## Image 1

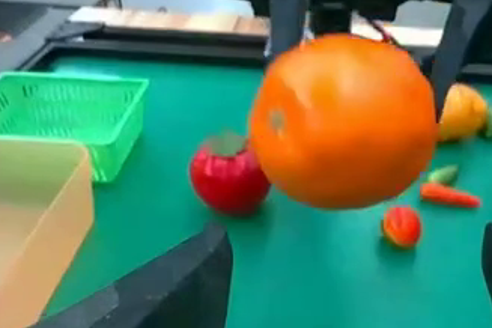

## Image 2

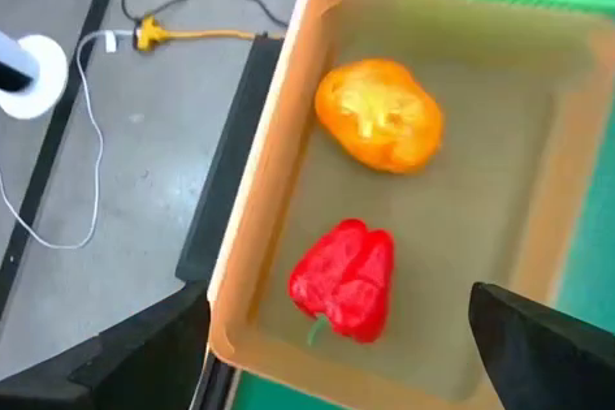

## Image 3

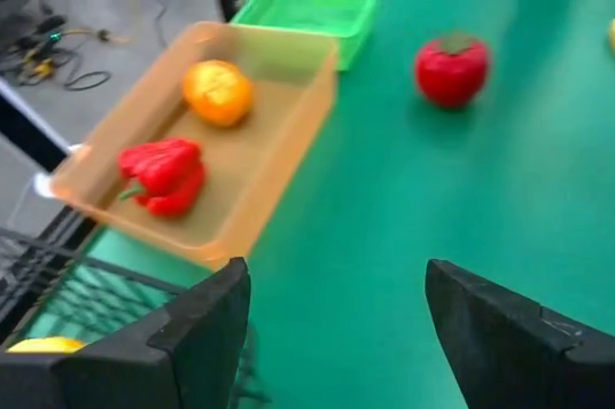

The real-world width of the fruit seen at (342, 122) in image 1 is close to 71 mm.
